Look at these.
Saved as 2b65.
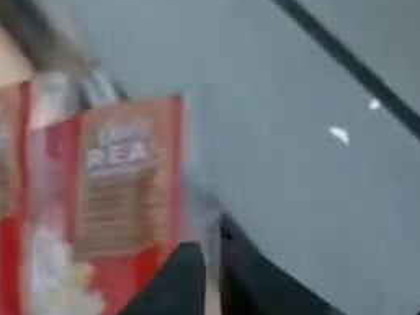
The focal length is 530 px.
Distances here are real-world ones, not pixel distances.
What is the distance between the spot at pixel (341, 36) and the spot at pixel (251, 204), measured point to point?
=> Approx. 66 cm
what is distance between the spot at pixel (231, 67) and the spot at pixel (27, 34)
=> Approx. 120 cm
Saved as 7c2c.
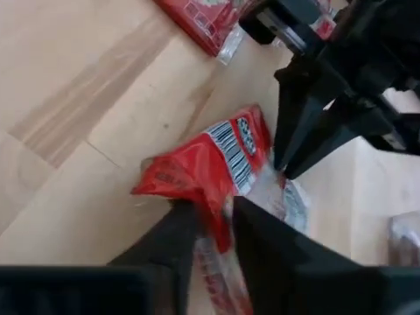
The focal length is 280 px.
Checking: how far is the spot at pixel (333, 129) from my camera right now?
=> Approx. 21 cm
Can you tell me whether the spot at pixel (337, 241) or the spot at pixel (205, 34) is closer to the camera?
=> The spot at pixel (205, 34)
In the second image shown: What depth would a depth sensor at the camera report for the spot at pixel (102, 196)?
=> Approx. 14 cm
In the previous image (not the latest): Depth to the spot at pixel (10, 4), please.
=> Approx. 28 cm
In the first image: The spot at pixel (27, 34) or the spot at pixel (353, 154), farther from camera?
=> The spot at pixel (353, 154)
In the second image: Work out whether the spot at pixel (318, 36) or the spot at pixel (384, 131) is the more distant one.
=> The spot at pixel (384, 131)
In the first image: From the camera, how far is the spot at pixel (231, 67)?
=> Approx. 145 cm
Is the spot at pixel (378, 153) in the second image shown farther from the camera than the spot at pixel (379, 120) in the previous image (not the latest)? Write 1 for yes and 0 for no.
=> 0
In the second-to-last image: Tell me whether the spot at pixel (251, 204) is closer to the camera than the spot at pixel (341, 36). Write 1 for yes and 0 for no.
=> 1
